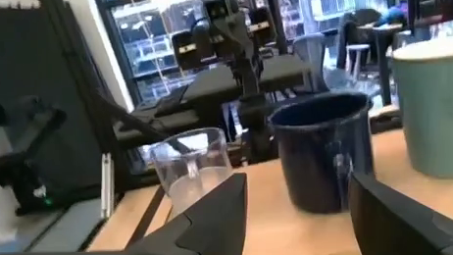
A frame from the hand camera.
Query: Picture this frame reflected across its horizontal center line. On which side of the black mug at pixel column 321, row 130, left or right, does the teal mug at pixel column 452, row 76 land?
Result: right
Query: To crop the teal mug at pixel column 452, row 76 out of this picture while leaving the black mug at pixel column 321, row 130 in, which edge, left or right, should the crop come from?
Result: right
